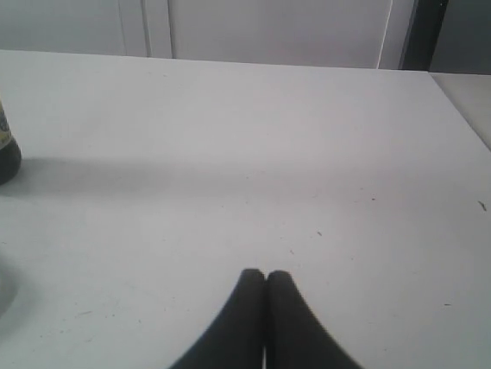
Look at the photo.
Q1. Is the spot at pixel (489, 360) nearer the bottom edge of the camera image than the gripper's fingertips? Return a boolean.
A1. True

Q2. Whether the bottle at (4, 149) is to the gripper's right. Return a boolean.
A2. False

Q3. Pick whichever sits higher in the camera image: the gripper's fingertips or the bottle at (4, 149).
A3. The bottle at (4, 149)

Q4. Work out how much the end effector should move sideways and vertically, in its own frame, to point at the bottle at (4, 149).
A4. Left 0.230 meters and down 0.031 meters

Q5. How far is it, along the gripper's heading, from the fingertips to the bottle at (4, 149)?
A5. 0.274 meters

